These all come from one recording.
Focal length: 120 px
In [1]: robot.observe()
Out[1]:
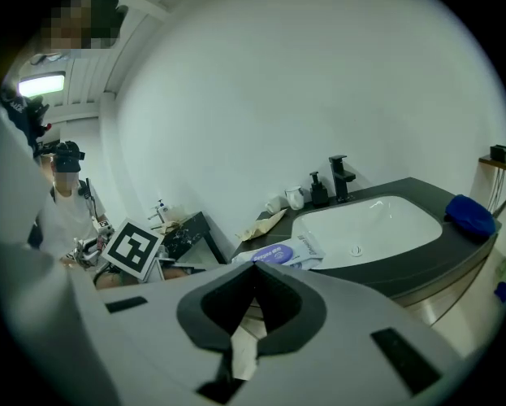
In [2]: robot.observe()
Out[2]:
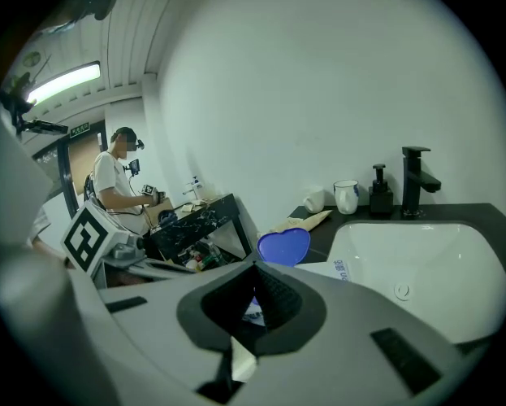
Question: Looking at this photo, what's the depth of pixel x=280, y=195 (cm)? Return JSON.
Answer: {"estimate_cm": 54.3}

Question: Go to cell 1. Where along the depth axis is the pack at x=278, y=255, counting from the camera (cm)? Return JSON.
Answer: {"estimate_cm": 25.8}

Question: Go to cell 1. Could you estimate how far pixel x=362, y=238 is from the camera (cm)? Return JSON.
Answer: {"estimate_cm": 25.8}

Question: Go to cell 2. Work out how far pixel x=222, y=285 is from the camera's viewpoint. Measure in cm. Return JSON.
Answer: {"estimate_cm": 6.6}

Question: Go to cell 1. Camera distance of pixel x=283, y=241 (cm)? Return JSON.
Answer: {"estimate_cm": 30.2}

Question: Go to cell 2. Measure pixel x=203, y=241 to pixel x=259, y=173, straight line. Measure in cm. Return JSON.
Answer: {"estimate_cm": 90.8}

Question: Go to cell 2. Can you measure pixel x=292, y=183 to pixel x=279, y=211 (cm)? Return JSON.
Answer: {"estimate_cm": 15.9}

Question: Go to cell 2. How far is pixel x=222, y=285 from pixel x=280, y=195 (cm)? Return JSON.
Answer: {"estimate_cm": 50.5}

